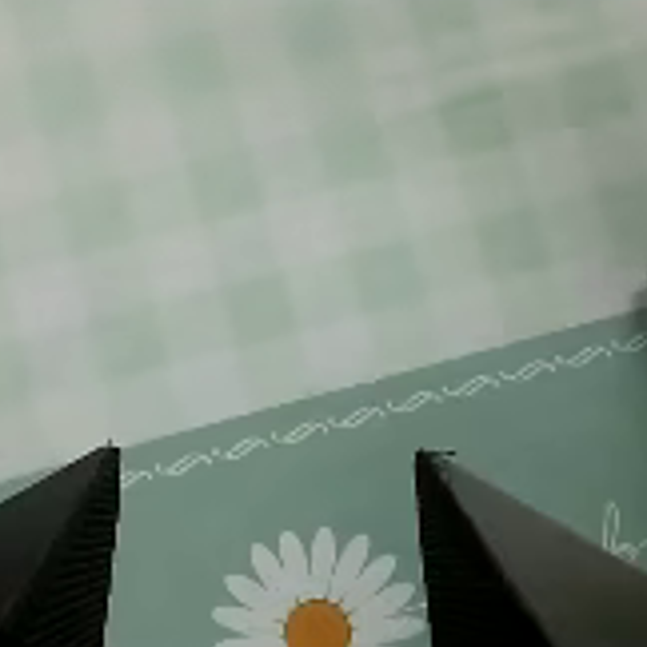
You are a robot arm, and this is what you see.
Prompt: Point 9,553 — depth?
Response: 0.08 m

Prompt: how about point 629,189, is it farther than 0.3 m from the camera
Response: yes

Prompt: Looking at this photo, what's the depth of point 337,37?
Response: 0.58 m

Prompt: Tell me the distance from the viewpoint to point 133,25.
Response: 0.57 m

